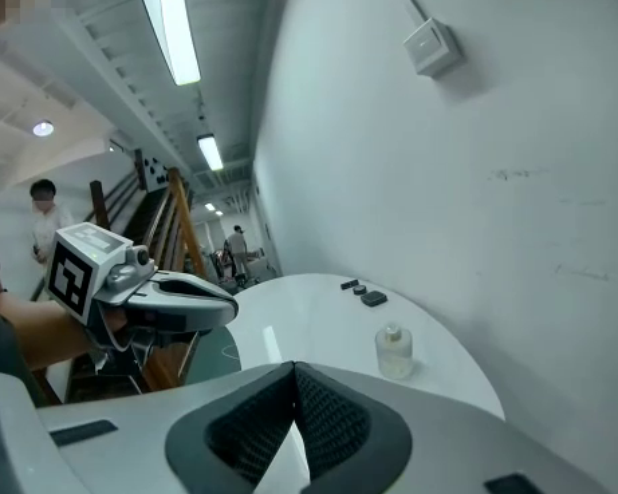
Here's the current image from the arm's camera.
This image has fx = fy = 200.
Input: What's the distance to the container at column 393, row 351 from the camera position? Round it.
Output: Roughly 12 in.
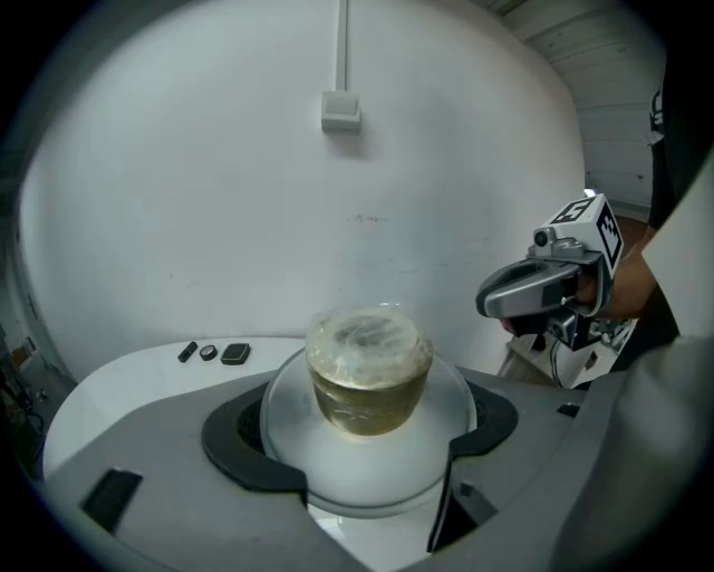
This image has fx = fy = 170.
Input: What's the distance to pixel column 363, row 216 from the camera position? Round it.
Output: Roughly 16 in.
